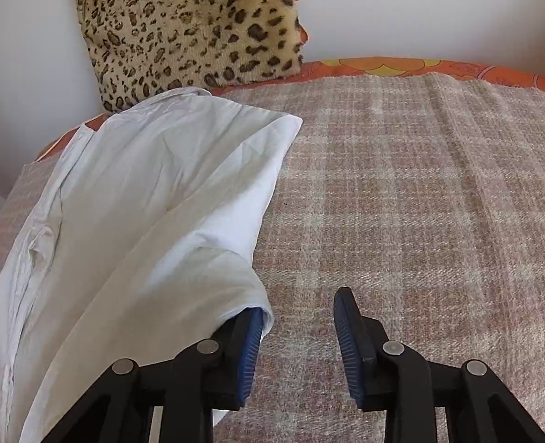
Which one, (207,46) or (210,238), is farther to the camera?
(207,46)

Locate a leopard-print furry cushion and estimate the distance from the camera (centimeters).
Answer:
(190,4), 27.9 centimeters

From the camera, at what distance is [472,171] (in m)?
0.159

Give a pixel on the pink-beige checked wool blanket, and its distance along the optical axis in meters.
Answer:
[454,221], 0.145 meters

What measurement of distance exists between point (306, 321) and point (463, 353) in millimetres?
82

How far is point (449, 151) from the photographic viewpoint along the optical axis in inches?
6.91

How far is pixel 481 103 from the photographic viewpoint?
0.198m

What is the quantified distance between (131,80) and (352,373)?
0.461m

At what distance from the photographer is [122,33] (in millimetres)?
316

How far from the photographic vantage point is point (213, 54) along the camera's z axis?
1.013 feet

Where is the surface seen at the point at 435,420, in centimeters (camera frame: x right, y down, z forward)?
(3.6, 4.5, 4.5)

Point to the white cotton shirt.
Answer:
(144, 231)

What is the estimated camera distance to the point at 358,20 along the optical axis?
0.316 m

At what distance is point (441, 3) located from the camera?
25.5cm

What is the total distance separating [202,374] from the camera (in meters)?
0.068

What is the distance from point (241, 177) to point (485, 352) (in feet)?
0.577

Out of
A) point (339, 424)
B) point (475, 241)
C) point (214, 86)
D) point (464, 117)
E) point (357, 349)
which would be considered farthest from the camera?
point (214, 86)

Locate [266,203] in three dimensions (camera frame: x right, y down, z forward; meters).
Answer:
(-0.003, -0.011, 0.179)

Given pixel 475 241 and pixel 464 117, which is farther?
pixel 464 117

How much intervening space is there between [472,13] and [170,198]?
1.494 feet
